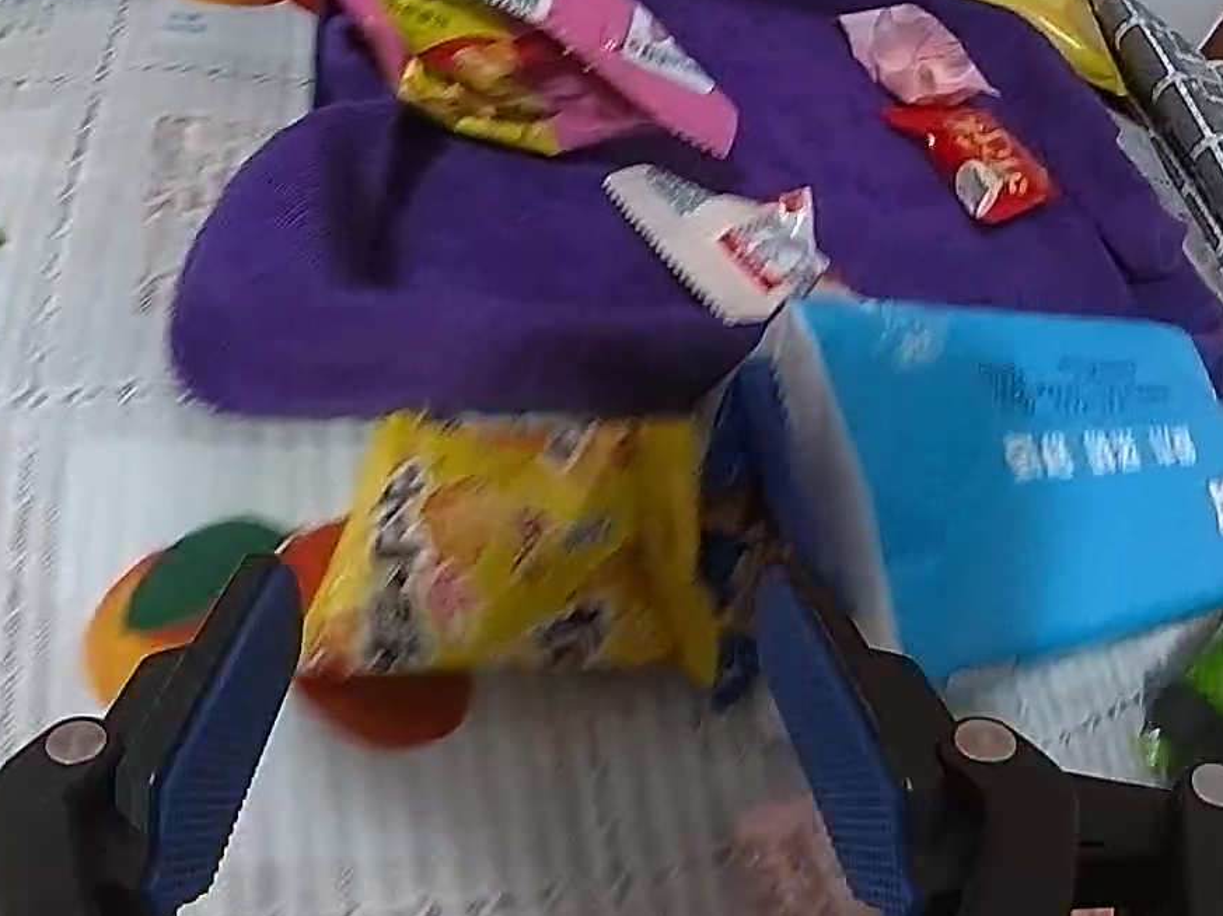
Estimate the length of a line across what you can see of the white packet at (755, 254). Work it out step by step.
Real size ≈ 4.8 cm
Opposite edges: (641, 237), (825, 265)
Size in the image = √((825 − 641)² + (265 − 237)²) = 186 px
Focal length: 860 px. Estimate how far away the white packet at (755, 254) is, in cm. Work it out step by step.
Distance = focal length × real size / size in the image = 860 × 4.8 / 186 = 22.2 cm
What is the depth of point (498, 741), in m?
0.167
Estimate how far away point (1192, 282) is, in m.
0.272
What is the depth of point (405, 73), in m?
0.237
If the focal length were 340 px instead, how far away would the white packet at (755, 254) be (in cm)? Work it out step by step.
Distance = focal length × real size / size in the image = 340 × 4.8 / 186 = 8.8 cm
